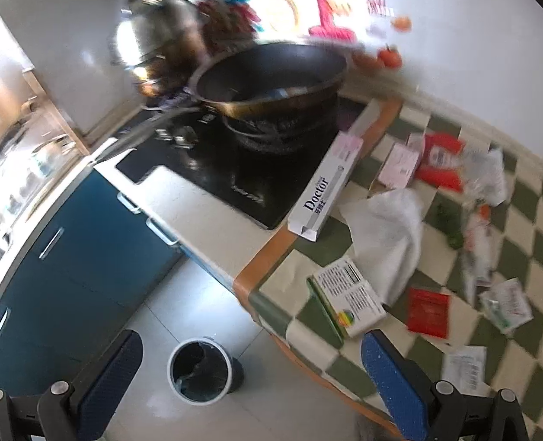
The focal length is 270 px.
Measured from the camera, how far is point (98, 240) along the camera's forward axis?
0.861 metres

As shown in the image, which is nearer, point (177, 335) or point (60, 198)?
point (60, 198)

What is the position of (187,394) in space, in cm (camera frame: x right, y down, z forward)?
(-28.5, 60.0, 72.8)

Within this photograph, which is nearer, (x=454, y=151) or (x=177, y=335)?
(x=454, y=151)

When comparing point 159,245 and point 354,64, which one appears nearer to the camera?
point 354,64

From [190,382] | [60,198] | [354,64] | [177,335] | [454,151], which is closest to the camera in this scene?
[454,151]

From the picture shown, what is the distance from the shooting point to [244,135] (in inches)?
19.74

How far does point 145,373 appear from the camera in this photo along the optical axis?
99.1 centimetres

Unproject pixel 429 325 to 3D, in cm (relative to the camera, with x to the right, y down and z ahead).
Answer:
(23.1, 14.0, 30.4)

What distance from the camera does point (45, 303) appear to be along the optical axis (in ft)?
2.344

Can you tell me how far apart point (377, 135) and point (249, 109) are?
0.292m

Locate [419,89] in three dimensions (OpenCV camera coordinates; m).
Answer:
(0.347, -0.316, 0.488)

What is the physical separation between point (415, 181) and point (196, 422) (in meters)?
1.164

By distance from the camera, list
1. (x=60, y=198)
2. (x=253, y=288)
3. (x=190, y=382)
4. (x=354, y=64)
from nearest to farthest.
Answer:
1. (x=253, y=288)
2. (x=354, y=64)
3. (x=60, y=198)
4. (x=190, y=382)

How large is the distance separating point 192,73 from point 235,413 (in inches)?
48.43

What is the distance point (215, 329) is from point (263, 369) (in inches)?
11.33

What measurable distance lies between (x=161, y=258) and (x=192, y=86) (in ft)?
3.039

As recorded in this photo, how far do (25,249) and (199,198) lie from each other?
28.06 inches

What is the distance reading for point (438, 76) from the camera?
42.4cm

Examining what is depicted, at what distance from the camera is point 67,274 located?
782 mm

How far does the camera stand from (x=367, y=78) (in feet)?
1.858

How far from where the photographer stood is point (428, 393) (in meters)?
0.062

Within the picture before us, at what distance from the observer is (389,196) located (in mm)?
399
